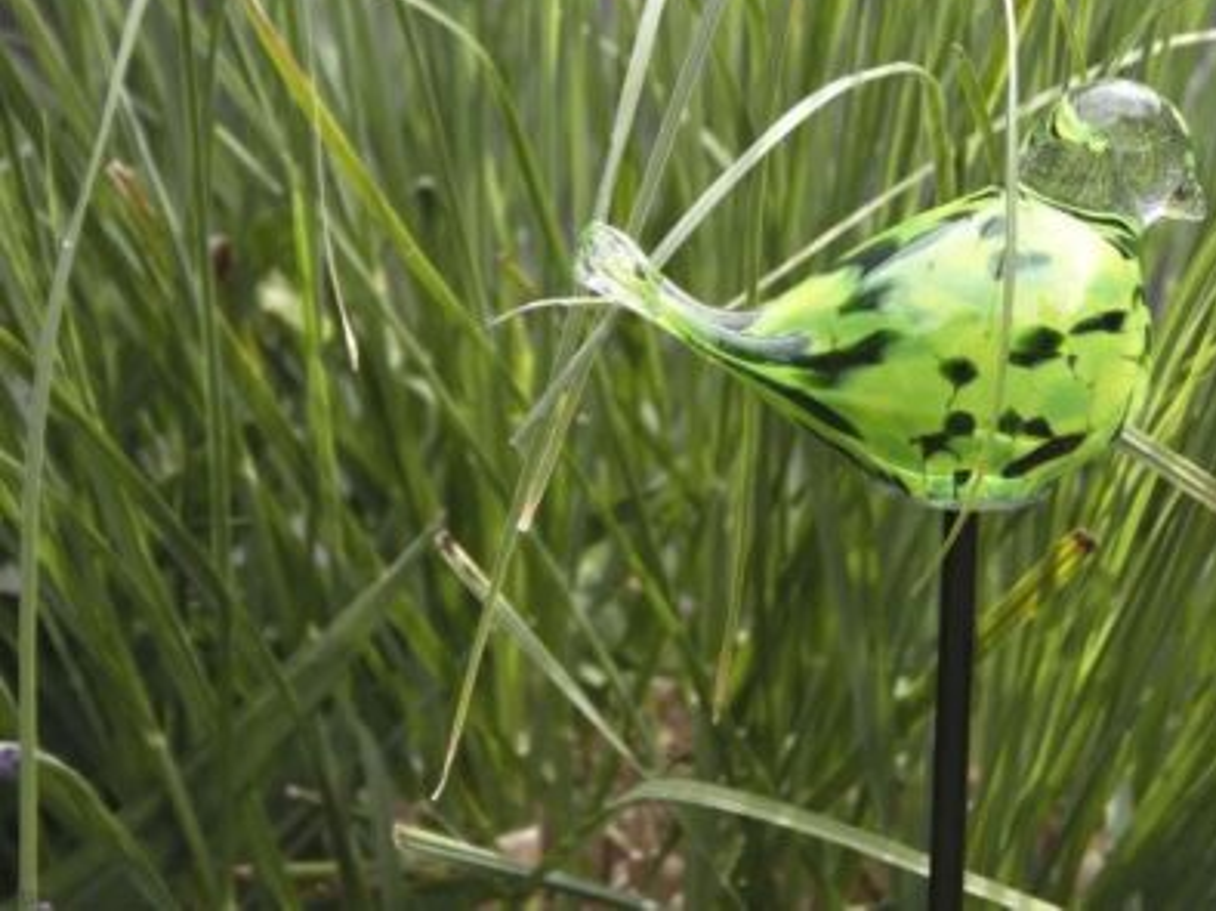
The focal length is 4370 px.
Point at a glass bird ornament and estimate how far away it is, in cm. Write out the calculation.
Position in the image: (949, 322)
Endpoints: (597, 298), (1202, 211)
Size in the image = √((1202 − 597)² + (298 − 211)²) = 611 px
Real size ≈ 14.0 cm
Depth = focal length × real size ÷ size in the image = 4370 × 14.0 ÷ 611 = 100.1 cm
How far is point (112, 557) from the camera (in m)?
1.199
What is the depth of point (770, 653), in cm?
129.4
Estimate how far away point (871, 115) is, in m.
1.304
